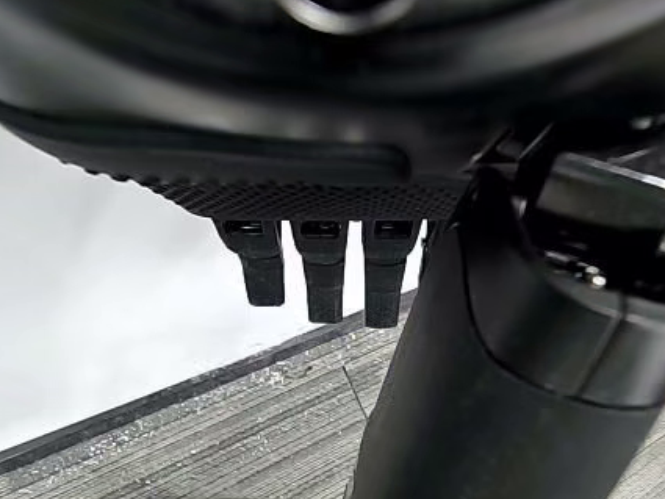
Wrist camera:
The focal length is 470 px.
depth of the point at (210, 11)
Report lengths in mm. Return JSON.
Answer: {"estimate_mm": 52}
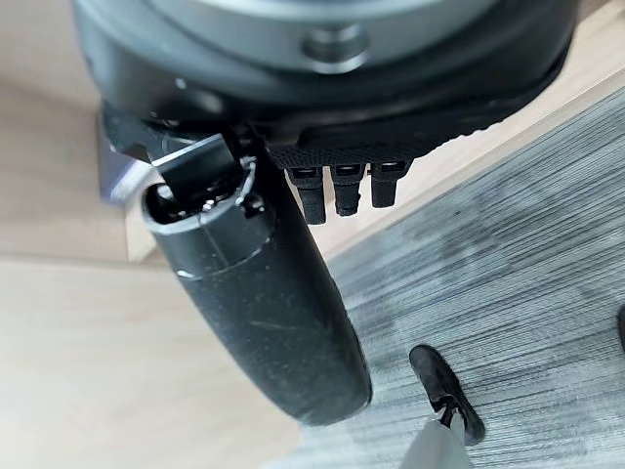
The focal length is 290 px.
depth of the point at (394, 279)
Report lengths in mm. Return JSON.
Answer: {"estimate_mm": 667}
